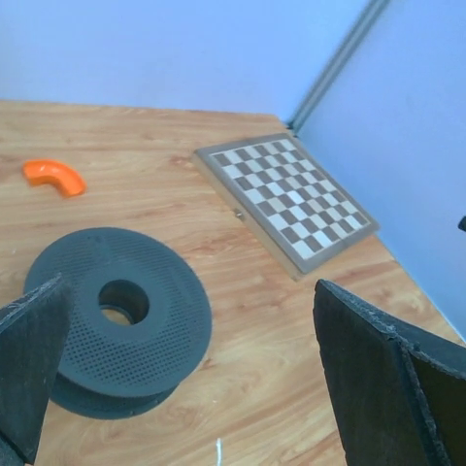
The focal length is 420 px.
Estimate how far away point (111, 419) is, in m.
0.42
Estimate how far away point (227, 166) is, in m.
0.75
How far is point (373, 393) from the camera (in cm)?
10.0
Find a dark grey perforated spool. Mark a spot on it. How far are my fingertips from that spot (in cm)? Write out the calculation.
Where the fingertips would meet: at (191, 286), depth ≈ 14.9 cm
Dark grey perforated spool: at (126, 363), depth ≈ 39.3 cm
Ahead = object depth - fingertip depth = 39.3 - 14.9 = 24.4 cm
Right of the fingertips ≈ -6.3 cm
Down from the fingertips ≈ 10.1 cm
Distance = sqrt(ahead^2 + right^2 + down^2) = sqrt(24.4^2 + (-6.3)^2 + 10.1^2) = 27.1 cm
